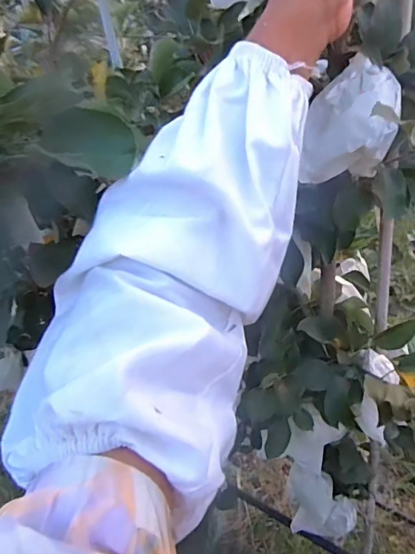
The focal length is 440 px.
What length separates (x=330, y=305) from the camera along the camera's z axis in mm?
637

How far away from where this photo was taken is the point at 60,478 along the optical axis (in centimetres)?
19.2

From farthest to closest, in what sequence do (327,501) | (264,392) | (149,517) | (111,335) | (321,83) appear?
(327,501), (264,392), (321,83), (111,335), (149,517)

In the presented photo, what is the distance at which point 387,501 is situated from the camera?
1.315 meters

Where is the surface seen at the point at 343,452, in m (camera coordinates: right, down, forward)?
(0.243, 0.311, 0.782)

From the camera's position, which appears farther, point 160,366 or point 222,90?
point 222,90

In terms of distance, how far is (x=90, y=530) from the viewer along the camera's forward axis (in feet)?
0.556

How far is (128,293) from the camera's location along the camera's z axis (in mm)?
225

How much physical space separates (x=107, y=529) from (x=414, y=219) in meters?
1.023

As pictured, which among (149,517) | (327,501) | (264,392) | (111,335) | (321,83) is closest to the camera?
(149,517)

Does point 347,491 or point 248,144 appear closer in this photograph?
point 248,144

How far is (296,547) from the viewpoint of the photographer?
106.6 centimetres

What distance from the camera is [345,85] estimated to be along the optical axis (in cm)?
43.4

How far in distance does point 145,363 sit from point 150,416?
0.92 inches

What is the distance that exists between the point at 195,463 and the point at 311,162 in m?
0.339

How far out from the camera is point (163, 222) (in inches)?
9.21

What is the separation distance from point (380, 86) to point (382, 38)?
0.172 ft

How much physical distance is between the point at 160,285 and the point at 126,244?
2.8 centimetres

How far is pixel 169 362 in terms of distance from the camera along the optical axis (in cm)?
20.7

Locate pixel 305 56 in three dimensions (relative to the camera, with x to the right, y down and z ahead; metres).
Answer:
(0.056, -0.127, 0.253)

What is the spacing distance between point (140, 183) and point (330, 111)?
26.9 centimetres

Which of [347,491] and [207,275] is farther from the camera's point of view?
[347,491]

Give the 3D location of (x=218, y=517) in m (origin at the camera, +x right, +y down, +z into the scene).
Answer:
(0.016, 0.349, 0.639)
